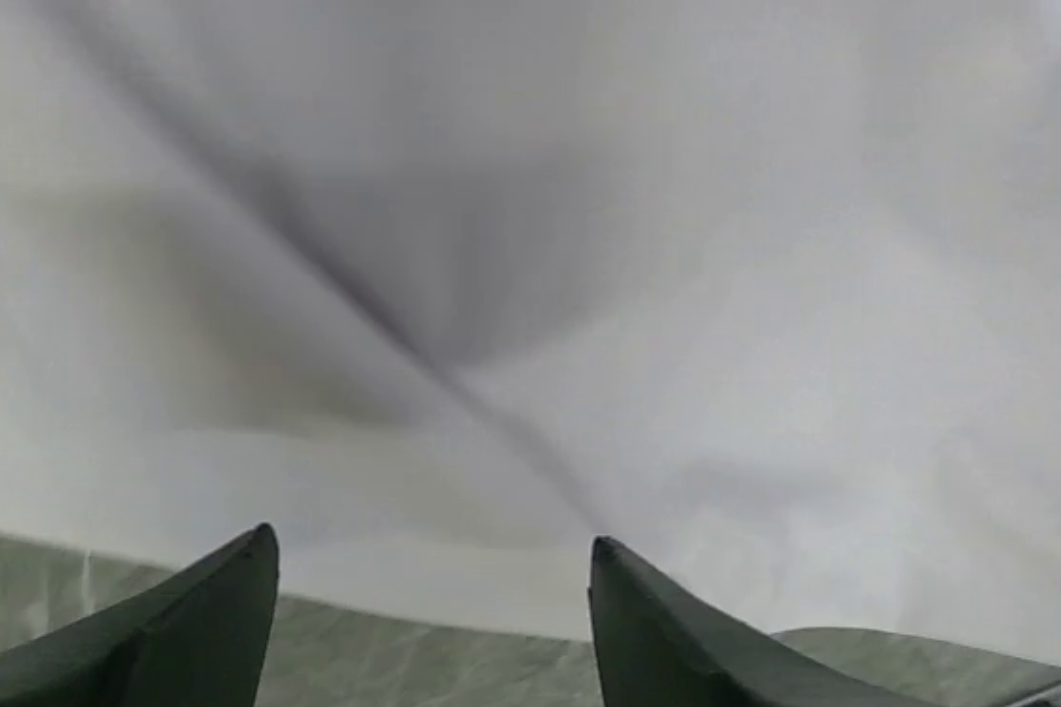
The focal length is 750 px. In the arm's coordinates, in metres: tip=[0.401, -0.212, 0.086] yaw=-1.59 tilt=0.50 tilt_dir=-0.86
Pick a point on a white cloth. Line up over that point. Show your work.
White cloth: at (454, 290)
Going straight down, the gripper lands at: (348, 403)
Gap right in the image ≈ 0.030 m
Gap up in the image ≈ 0.029 m
Image right, in the arm's axes = (cos(yaw), sin(yaw)) = (cos(-1.59), sin(-1.59)) = (-0.019, -1.000)
Image up, in the arm's axes = (-sin(yaw), cos(yaw)) = (1.000, -0.019)
Move = gap right × image right + gap up × image up = 0.030 × (-0.019, -1.000) + 0.029 × (1.000, -0.019) = (0.028, -0.031) m
Goal = tip + move = (0.401, -0.212) + (0.028, -0.031) = (0.429, -0.243) m
Length of the move = √(0.028² + (-0.031)²) = 0.042 m
Lined up to begin with (within 0.02 m)? 0.042 ≥ 0.02, so no
